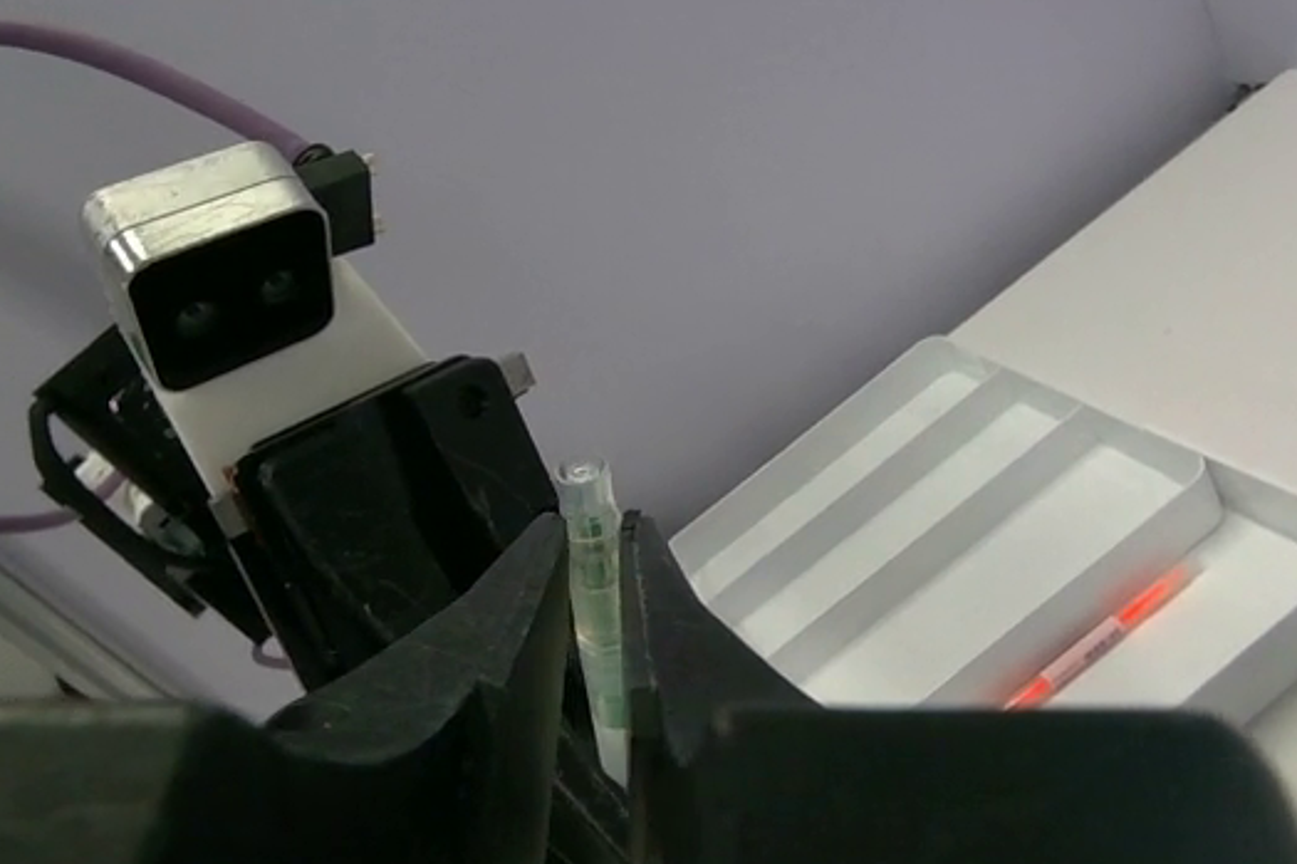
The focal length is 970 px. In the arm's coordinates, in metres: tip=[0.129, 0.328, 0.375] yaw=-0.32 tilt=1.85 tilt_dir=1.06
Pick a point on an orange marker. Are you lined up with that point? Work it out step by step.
Orange marker: at (1090, 649)
Going straight down, the gripper lands: below the picture
Gap right in the picture ≈ 0.053 m
Gap up in the picture ≈ 0.244 m
Picture right, in the arm's axes = (cos(yaw), sin(yaw)) = (cos(-0.32), sin(-0.32)) = (0.949, -0.315)
Picture up, in the arm's axes = (-sin(yaw), cos(yaw)) = (0.315, 0.949)
Move = gap right * picture right + gap up * picture up = 0.053 * (0.949, -0.315) + 0.244 * (0.315, 0.949) = (0.127, 0.215) m
Target = tip + move = (0.129, 0.328) + (0.127, 0.215) = (0.256, 0.543) m
Distance to move = sqrt(0.127^2 + 0.215^2) = 0.250 m
Lined up (within 0.02 m)? 0.250 >= 0.02, so no
